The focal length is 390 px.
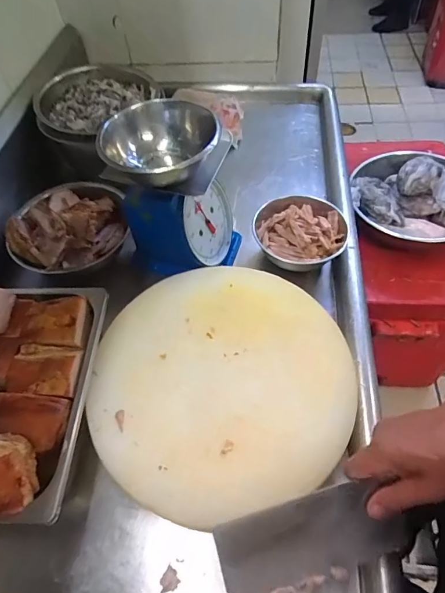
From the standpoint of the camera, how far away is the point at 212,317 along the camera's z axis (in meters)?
0.605

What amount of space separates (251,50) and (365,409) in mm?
949

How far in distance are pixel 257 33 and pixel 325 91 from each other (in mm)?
233

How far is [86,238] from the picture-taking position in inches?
27.62

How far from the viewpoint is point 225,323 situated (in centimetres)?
60.0

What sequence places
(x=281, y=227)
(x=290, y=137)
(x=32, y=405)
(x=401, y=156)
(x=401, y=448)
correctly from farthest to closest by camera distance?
(x=401, y=156)
(x=290, y=137)
(x=281, y=227)
(x=32, y=405)
(x=401, y=448)

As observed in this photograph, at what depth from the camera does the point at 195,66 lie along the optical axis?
1.067 meters

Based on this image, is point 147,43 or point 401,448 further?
point 147,43

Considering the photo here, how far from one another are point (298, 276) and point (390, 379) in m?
0.852

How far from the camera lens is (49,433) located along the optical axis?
19.81 inches

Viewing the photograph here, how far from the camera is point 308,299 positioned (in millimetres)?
599

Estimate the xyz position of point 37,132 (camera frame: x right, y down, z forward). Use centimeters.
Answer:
(-38.3, -34.0, 80.0)

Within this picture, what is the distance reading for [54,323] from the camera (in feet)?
1.889

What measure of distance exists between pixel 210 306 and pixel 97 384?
0.198 m

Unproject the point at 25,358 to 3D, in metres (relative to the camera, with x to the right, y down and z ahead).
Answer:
(-0.273, 0.085, 0.550)

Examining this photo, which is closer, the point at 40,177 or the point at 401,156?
the point at 40,177

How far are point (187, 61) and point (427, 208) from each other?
2.510ft

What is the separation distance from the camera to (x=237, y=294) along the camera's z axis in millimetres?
619

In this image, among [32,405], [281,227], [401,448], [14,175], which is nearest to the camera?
[401,448]

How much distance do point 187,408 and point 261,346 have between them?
13.6cm

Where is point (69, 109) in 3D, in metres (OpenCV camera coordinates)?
(-0.315, -0.386, 0.794)

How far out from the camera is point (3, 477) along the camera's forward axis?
1.454ft

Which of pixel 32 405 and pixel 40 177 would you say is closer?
pixel 32 405
